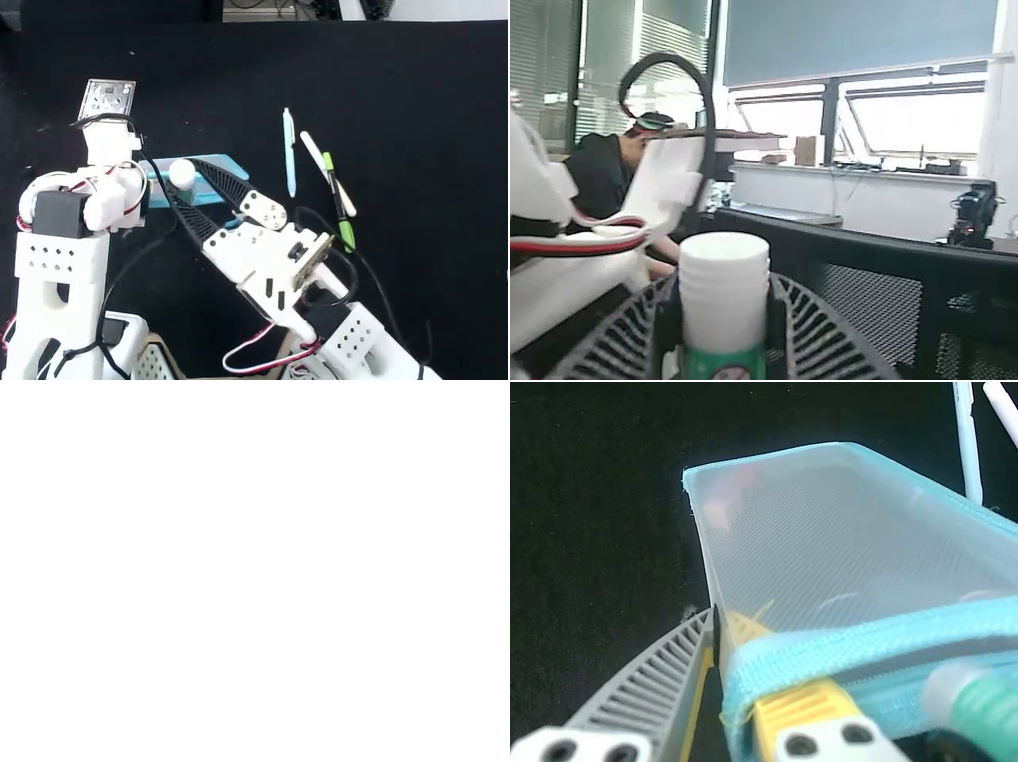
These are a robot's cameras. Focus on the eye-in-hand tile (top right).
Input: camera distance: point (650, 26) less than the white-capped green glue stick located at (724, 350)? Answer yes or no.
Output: No
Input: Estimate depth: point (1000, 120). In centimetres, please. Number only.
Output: 216.7
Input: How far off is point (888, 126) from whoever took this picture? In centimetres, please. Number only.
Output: 255.1
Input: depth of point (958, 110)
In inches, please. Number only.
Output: 91.7
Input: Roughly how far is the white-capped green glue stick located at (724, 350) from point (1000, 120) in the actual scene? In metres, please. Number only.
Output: 2.314
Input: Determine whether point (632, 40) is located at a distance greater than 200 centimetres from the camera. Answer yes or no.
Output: Yes
